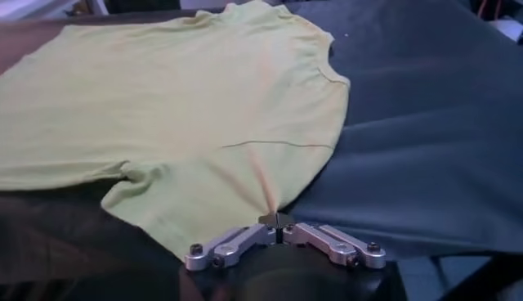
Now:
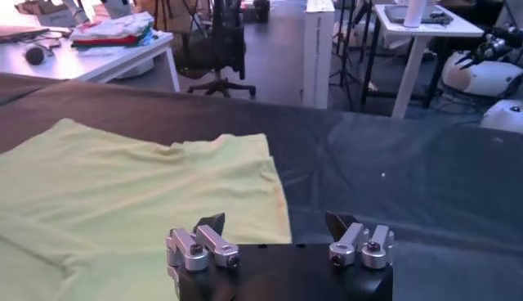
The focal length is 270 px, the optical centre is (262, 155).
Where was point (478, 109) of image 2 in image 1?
hidden
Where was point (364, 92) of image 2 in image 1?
hidden
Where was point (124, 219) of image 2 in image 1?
[110, 98]
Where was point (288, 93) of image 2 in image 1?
hidden
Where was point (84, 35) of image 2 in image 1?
out of view
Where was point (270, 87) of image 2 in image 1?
hidden
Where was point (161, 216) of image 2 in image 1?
[146, 89]
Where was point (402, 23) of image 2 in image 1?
out of view
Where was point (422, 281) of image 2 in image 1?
[383, 84]
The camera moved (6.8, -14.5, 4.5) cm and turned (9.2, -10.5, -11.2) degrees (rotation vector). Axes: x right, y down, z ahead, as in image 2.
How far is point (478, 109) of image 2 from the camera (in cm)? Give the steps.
In image 1: hidden, so can't triangulate
Estimated depth ≈ 212.0 cm
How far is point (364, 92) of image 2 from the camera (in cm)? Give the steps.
In image 1: hidden, so can't triangulate
Estimated depth ≈ 222.1 cm
